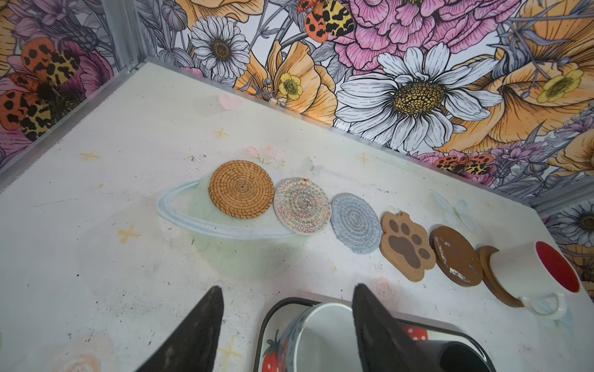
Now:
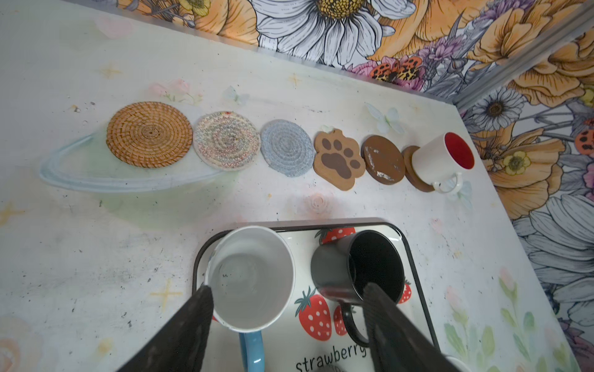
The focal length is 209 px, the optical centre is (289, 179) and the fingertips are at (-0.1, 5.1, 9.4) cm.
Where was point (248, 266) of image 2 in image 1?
[311, 344]
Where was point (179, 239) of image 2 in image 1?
[248, 294]
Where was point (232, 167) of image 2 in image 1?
[304, 231]
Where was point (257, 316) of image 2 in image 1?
out of view
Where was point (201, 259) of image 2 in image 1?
[268, 323]
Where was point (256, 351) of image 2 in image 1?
out of view
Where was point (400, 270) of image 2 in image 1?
out of view
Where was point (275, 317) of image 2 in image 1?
out of view
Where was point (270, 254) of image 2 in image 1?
[344, 340]
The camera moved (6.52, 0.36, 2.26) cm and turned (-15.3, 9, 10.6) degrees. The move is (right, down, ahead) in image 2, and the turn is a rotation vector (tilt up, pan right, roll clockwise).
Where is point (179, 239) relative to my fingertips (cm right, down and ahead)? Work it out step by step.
Same point in image 1: (248, 294)
Lens distortion: small
Without the rotation = (248, 294) rotated by (15.3, -9, -10.6) degrees = (235, 240)
Shift in x = 235 - 179 = 56 px
Pixels from centre = 235 - 289 = -54 px
Depth = (focal length * move right - pixels from centre * move ahead) / shift = (209 * 6.52 - (-54) * 2.26) / 56 = (1362.68 - (-122.04)) / 56 = 1484.72 / 56 = 26.5 cm
Right of the camera ~ -14.0 cm
Down from the camera ~ 7.1 cm
Offset = (right, down, depth) - fingertips = (-14.0, 7.1, 26.5) - (-0.1, 5.1, 9.4) = (-13.9, 2.0, 17.1) cm
If I closed now, would that point be between the fingertips? no
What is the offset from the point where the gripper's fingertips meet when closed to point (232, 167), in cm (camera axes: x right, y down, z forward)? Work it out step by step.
Same point in image 1: (304, 231)
Lens distortion: small
Without the rotation = (304, 231) rotated by (15.3, -9, -10.6) degrees = (275, 174)
Shift in x = 275 - 232 = 43 px
Pixels from centre = 275 - 289 = -14 px
Depth = (focal length * move right - pixels from centre * move ahead) / shift = (209 * 6.52 - (-14) * 2.26) / 43 = (1362.68 - (-31.64)) / 43 = 1394.32 / 43 = 32.4 cm
Right of the camera ~ -8.8 cm
Down from the camera ~ -1.7 cm
Offset = (right, down, depth) - fingertips = (-8.8, -1.7, 32.4) - (-0.1, 5.1, 9.4) = (-8.7, -6.8, 23.0) cm
If I closed now, would that point be between the fingertips? no
